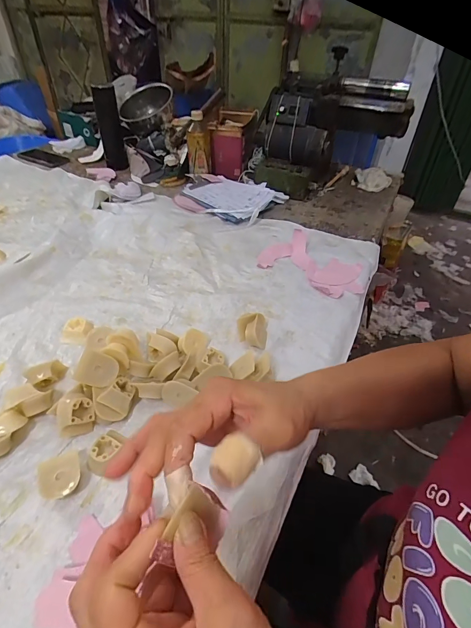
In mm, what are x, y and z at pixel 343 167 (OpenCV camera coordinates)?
(337, -456, 1045)

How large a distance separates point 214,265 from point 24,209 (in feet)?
1.719

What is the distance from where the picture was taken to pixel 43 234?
74.2 centimetres

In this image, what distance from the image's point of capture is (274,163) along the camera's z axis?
0.892m

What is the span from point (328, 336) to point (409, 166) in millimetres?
2091

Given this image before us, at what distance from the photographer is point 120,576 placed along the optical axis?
0.164 m

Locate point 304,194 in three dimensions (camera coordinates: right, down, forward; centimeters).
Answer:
(18.7, -32.6, 91.3)

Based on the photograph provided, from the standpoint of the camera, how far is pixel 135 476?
0.679ft

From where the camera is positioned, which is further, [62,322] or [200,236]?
[200,236]

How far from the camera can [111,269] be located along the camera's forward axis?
0.658m

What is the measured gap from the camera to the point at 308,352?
0.522 meters

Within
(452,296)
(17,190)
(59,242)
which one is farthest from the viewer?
(452,296)

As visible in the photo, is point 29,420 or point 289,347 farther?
point 289,347

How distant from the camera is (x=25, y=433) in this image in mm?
409

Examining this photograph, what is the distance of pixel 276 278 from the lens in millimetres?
653

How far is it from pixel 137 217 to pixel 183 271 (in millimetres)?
215

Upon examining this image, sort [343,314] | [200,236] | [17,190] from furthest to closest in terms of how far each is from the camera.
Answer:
[17,190]
[200,236]
[343,314]

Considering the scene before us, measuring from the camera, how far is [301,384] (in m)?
0.262

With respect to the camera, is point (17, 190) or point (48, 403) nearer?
point (48, 403)

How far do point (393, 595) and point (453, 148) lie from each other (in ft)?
9.087

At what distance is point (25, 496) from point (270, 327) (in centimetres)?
38.7

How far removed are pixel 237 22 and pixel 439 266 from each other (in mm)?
1583

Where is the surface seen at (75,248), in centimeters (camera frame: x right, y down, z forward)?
(-32.3, -13.3, 67.9)
